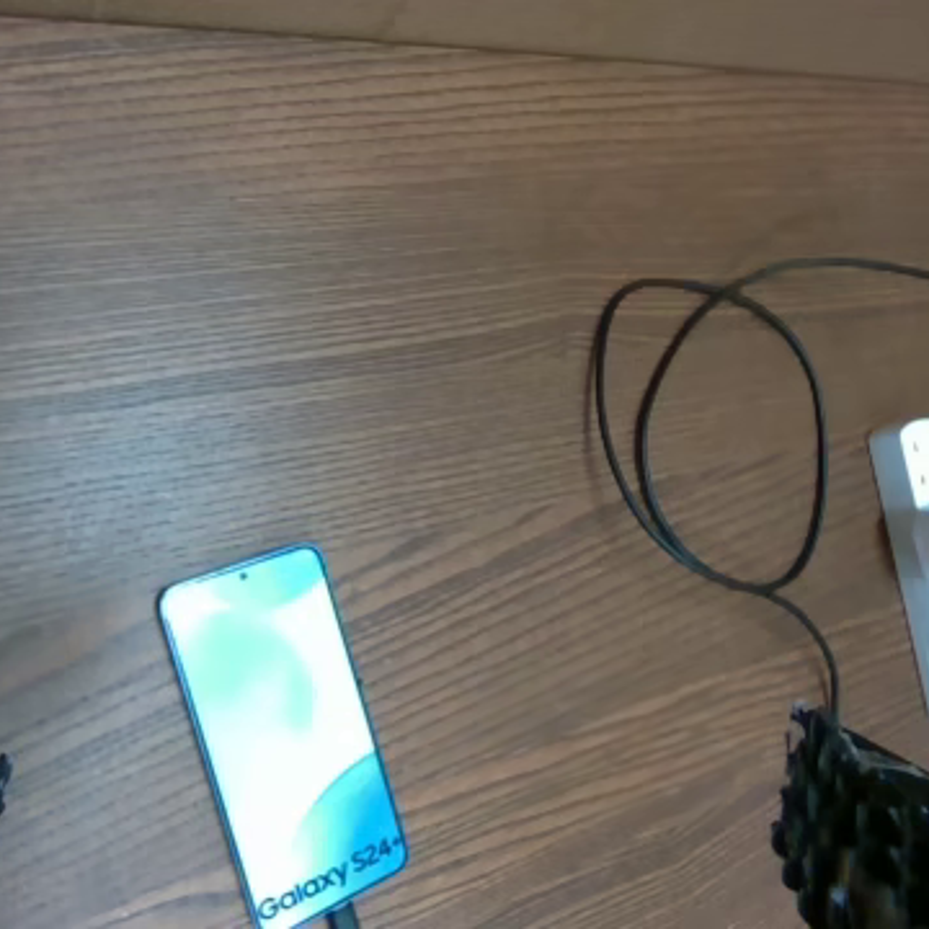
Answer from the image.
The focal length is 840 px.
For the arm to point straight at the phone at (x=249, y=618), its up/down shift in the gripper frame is 149mm down.
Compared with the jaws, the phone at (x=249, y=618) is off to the left.
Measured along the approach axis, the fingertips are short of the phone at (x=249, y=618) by 229mm.
